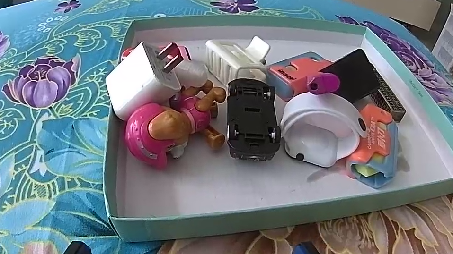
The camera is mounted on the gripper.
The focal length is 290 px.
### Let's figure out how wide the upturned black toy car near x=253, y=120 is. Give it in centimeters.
about 3.5 cm

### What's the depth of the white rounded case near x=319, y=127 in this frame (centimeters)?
about 18.8 cm

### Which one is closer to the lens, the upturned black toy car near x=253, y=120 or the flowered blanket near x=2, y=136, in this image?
the upturned black toy car

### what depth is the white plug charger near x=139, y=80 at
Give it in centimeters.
about 18.1 cm

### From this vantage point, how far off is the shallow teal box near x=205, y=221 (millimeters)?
about 151 mm

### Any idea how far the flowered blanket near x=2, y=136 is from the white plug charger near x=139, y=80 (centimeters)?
about 14.4 cm

